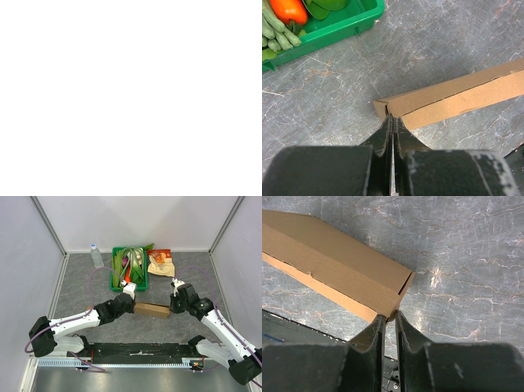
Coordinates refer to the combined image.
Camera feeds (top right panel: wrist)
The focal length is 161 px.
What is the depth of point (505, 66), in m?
0.202
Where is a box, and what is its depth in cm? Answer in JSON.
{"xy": [453, 95], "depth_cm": 17.3}
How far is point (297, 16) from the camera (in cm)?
24.5
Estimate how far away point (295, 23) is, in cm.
24.8
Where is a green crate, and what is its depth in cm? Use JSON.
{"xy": [349, 22], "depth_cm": 23.1}
